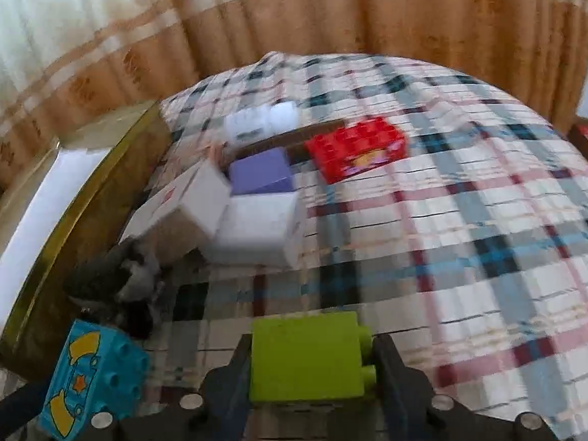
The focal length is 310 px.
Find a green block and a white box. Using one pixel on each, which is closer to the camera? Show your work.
Green block: at (303, 359), depth ≈ 10.1 cm
White box: at (261, 229), depth ≈ 15.1 cm
Comparison: 10.1 < 15.1
Answer: green block
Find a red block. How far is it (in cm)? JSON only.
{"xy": [373, 142], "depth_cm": 18.9}
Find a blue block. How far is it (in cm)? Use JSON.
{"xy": [101, 371], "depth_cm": 10.9}
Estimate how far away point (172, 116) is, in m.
0.328
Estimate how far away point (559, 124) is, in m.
0.541
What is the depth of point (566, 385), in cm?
8.7
